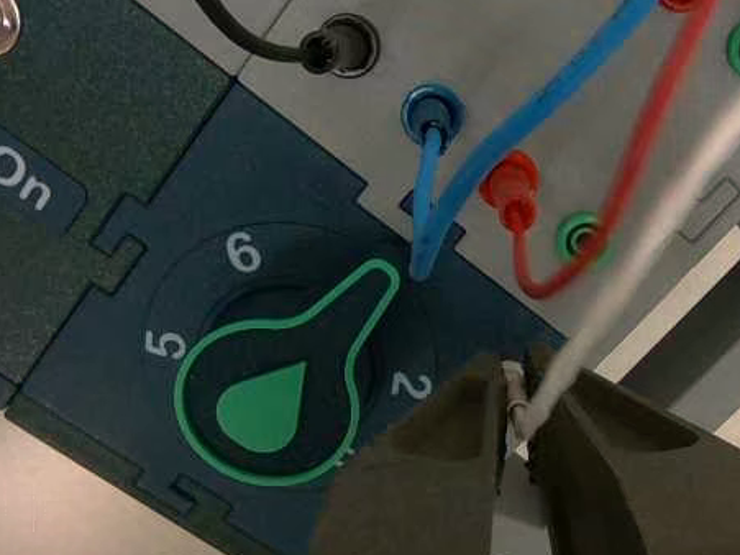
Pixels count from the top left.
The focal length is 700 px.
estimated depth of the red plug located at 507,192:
14.5cm
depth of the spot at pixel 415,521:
7.3cm
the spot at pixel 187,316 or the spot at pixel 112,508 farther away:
The spot at pixel 112,508
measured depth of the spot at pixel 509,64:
14.7cm
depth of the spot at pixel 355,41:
14.5cm
